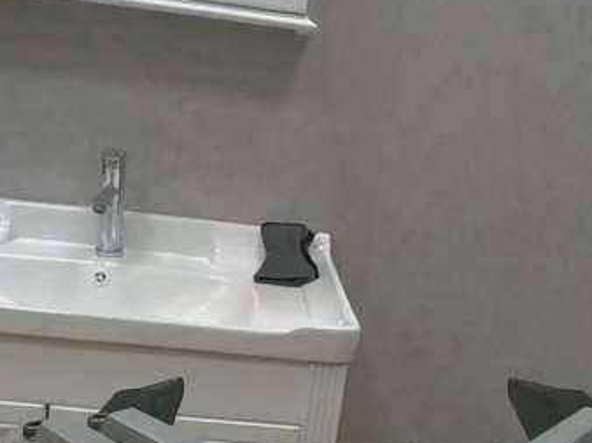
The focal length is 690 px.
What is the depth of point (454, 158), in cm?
128.3
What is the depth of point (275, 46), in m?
1.22
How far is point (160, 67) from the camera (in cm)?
121.6
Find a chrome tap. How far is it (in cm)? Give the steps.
Pixel: (109, 198)
Edge pixels: (107, 256), (109, 149)
Size in pixels = √((109 − 107)² + (256 − 149)²) = 107 px
Physical size ≈ 19.0 cm
Depth = focal length × physical size ÷ size in pixels = 690 × 19.0 ÷ 107 = 122.5 cm
